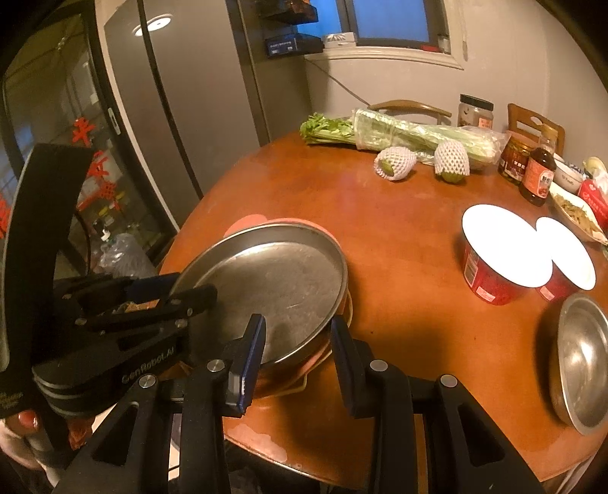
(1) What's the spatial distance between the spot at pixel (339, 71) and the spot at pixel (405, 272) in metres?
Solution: 1.353 m.
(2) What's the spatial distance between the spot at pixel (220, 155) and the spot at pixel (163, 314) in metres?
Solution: 1.025 m.
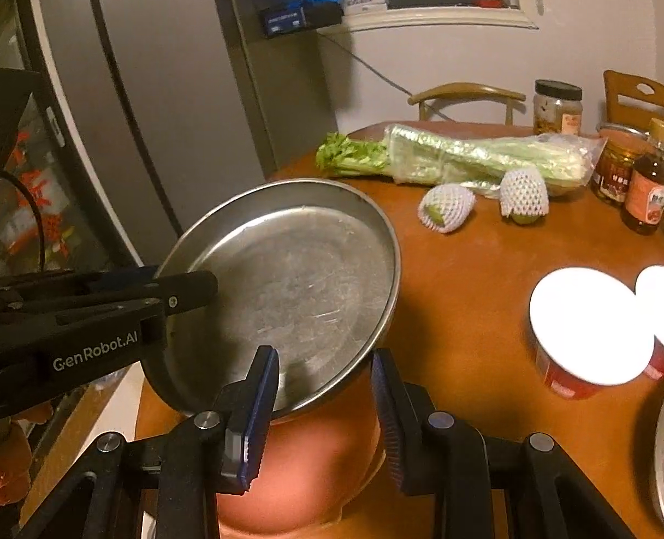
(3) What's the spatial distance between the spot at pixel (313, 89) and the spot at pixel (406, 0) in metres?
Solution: 0.568 m.
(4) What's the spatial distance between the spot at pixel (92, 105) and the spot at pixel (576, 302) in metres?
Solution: 1.471 m.
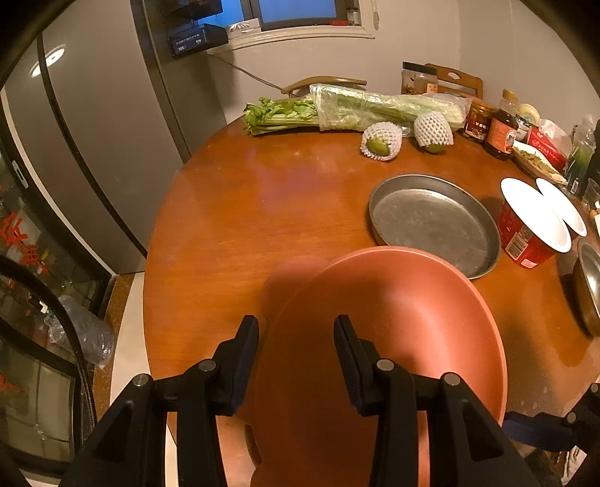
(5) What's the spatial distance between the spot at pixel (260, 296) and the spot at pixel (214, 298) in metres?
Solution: 0.040 m.
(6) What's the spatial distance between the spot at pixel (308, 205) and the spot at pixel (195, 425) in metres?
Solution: 0.219 m.
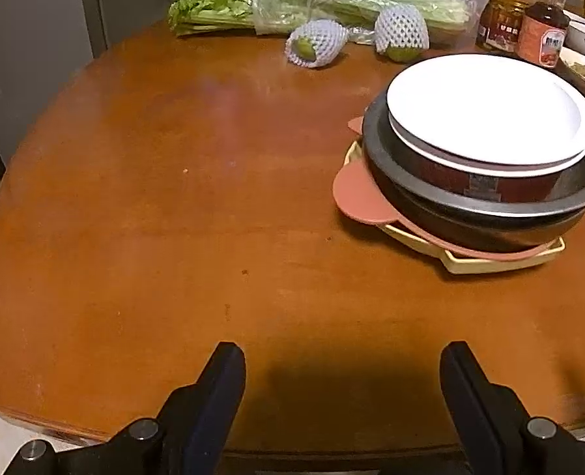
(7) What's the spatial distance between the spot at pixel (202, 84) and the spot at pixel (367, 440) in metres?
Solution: 0.362 m.
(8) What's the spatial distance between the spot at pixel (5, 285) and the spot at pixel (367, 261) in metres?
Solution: 0.232 m.
